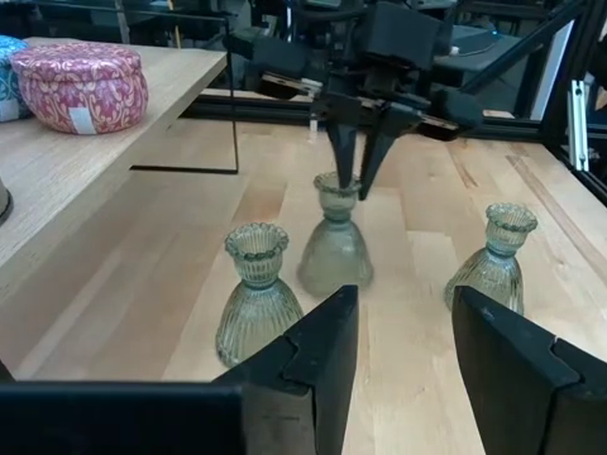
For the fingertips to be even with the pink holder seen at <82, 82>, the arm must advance 0.14 metres.
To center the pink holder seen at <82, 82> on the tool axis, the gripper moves 0.16 metres left and 0.06 metres up.
